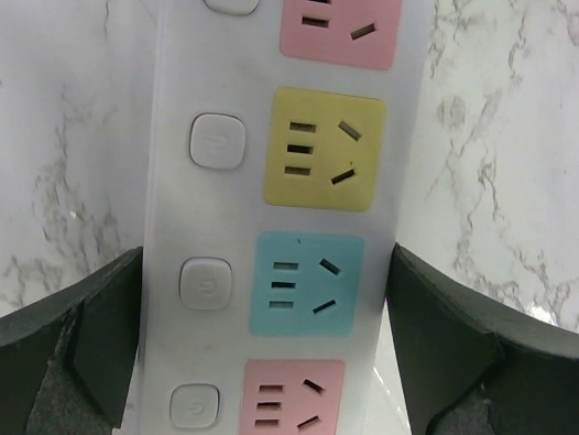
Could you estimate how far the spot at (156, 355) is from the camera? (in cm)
12.6
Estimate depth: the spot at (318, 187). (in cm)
12.6
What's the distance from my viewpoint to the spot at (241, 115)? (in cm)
11.7
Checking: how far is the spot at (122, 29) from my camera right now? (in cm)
13.4
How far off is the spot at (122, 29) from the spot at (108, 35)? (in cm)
0.5
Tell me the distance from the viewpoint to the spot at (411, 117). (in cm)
12.7
